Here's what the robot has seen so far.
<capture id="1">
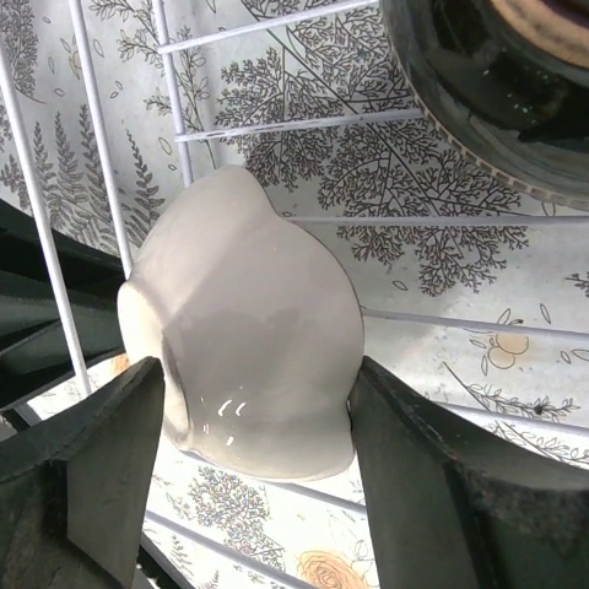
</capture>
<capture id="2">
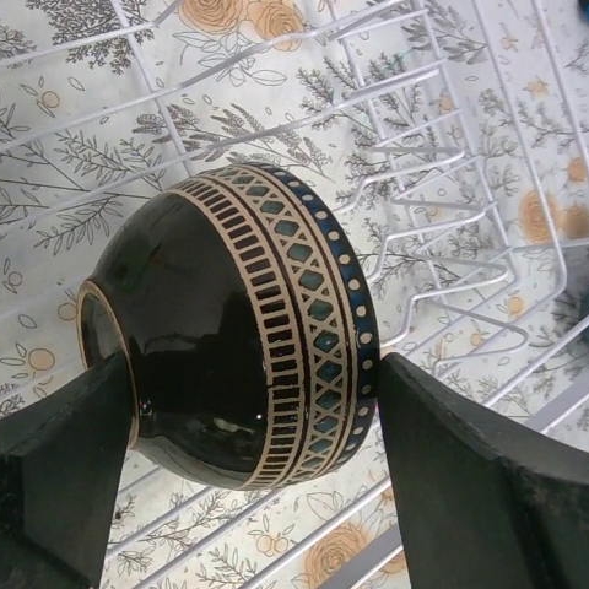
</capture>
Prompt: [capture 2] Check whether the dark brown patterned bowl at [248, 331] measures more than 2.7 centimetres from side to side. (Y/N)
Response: Y

